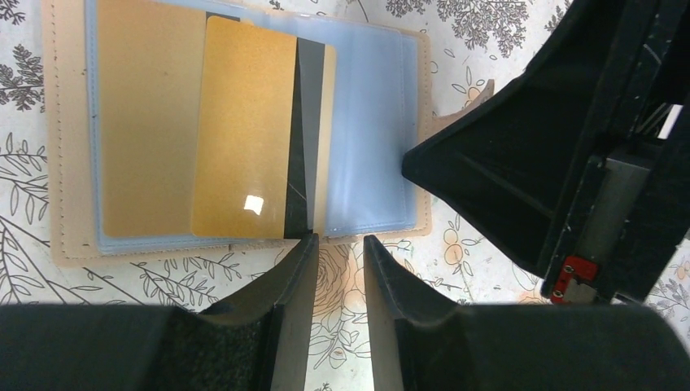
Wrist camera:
How far does the camera sit from pixel (x=240, y=218)?
13.8 cm.
Let me know the depth of pixel (x=342, y=311).
16.6 cm.
Work out whether pixel (x=190, y=26) or pixel (x=432, y=123) is the more distant one.
Pixel (x=432, y=123).
Find out if pixel (x=251, y=244) is farther than 10 cm from the camera
(yes/no)
Yes.
Let me know the depth of pixel (x=399, y=59).
16.6 cm.
How far is pixel (x=260, y=265) from me, looking through this camera?
15.1 cm.
How much is the distance from pixel (x=260, y=265) to pixel (x=342, y=311)?
4.5 cm.
